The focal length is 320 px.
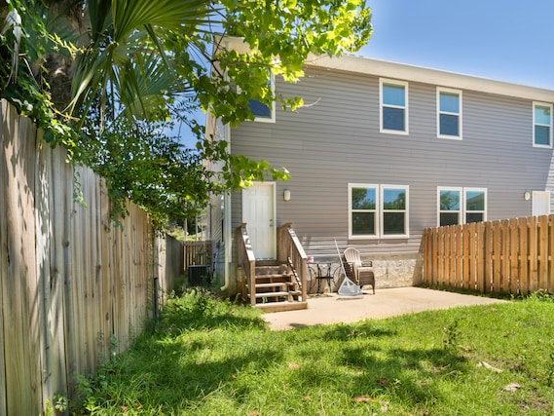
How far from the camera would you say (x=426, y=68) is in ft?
28.5

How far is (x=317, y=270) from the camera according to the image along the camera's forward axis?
8.18 meters

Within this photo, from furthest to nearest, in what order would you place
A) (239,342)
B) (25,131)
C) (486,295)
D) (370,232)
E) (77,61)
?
(370,232) > (486,295) > (239,342) > (77,61) > (25,131)

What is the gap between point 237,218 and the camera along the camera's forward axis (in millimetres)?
7610

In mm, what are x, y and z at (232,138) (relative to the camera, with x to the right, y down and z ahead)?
(-1041, -1611, 7585)

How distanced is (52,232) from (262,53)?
2701mm

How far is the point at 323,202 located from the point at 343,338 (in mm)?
4726

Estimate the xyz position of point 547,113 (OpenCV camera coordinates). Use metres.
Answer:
(8.77, -3.06, 10.34)

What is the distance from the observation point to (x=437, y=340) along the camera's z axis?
3.83 meters

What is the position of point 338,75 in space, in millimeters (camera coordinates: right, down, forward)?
(1615, -3481, 8501)

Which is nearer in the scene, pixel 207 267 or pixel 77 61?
pixel 77 61

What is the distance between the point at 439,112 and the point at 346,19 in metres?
7.05

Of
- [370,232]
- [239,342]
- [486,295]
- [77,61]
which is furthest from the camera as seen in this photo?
[370,232]

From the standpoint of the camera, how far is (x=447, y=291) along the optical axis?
8142 mm

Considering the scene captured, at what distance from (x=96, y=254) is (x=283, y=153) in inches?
239

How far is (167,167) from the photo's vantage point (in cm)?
439

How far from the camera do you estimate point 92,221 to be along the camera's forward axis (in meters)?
2.35

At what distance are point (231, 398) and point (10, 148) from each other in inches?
84.3

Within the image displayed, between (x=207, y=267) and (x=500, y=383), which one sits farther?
(x=207, y=267)

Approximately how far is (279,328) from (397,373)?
90.7 inches

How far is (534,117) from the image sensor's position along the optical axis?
10.2m

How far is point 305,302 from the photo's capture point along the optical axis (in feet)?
21.2

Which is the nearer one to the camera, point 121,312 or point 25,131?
point 25,131
